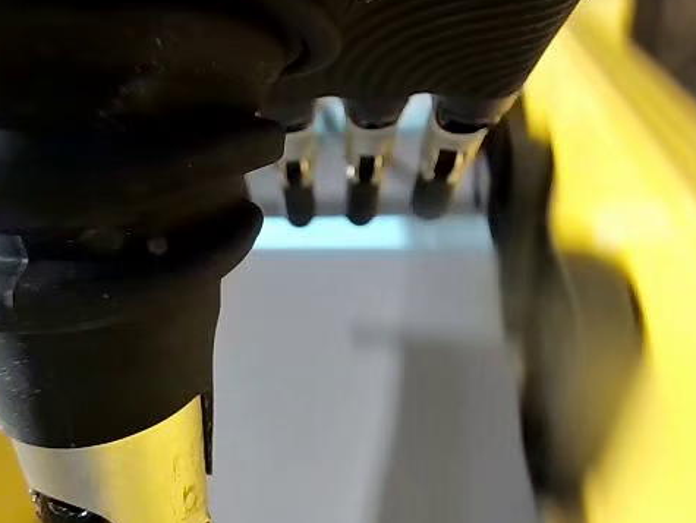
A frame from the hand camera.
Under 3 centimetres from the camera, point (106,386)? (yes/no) No
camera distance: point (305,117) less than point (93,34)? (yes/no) No
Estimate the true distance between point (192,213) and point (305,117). It's about 7.8 centimetres.
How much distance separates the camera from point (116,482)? 6.9 centimetres, roughly.
